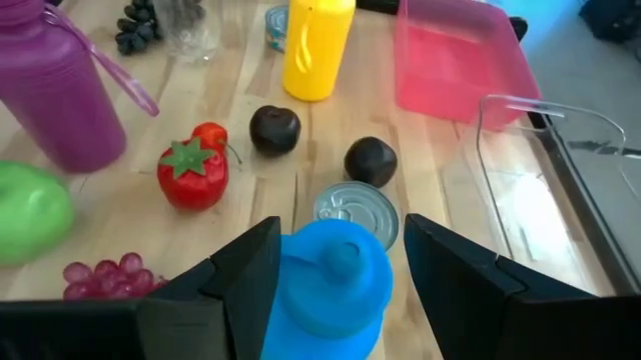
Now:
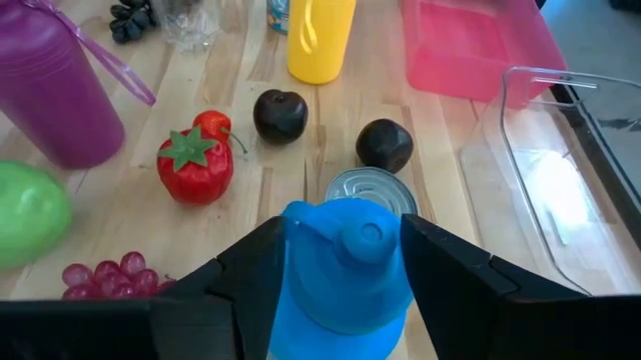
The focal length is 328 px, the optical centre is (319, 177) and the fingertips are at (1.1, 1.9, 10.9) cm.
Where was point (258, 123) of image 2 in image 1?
[254, 136]
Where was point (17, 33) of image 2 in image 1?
[37, 47]
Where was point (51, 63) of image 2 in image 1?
[65, 75]
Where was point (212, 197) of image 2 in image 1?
[208, 204]
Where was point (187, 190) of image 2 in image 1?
[185, 196]
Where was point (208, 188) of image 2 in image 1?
[205, 195]
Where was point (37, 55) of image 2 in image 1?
[53, 68]
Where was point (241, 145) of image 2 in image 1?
[237, 156]
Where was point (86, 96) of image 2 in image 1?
[95, 106]
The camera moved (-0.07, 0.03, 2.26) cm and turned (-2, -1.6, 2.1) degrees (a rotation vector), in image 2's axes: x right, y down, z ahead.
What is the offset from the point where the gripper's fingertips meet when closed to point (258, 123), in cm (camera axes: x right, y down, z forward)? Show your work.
Match in image 1: (254, 136)
Lens distortion: small
Corrected for the turn = (254, 136) rotated by (2, 1.6, -2.1) degrees = (262, 127)
Shift in x = 262 − 258 = 4 px, too small to triangulate
Estimated depth ≈ 33.0 cm
Right of the camera = (x − centre x) × depth ÷ focal length = (258 − 319) × 33.0 ÷ 328 = -6.1 cm
Down from the camera = (y − centre y) × depth ÷ focal length = (123 − 177) × 33.0 ÷ 328 = -5.4 cm
From the fingertips = (right, down, depth) − fingertips = (-6.1, -5.4, 33.0) − (1.1, 1.9, 10.9) = (-7.2, -7.3, 22.1) cm
Between the fingers? no
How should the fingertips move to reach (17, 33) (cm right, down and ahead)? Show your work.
Match in image 1: (37, 47)
Lens distortion: small
Corrected for the turn = (37, 47) rotated by (2, 1.6, -2.1) degrees = (44, 47)
Shift in x = 44 − 17 = 27 px
Pixels from centre = 44 − 319 = -275 px
Depth = (focal length × move right − pixels from centre × move ahead) ÷ shift = (328 × (-0.07) − (-275) × 2.26) ÷ 27 = (-22.96 − (-621.5)) ÷ 27 = 598.54 ÷ 27 = 22.2 cm
Right of the camera ≈ -20.7 cm
Down from the camera ≈ -9.9 cm
From the fingertips = (right, down, depth) − fingertips = (-20.7, -9.9, 22.2) − (1.1, 1.9, 10.9) = (-21.8, -11.8, 11.3) cm
Between the fingers? no
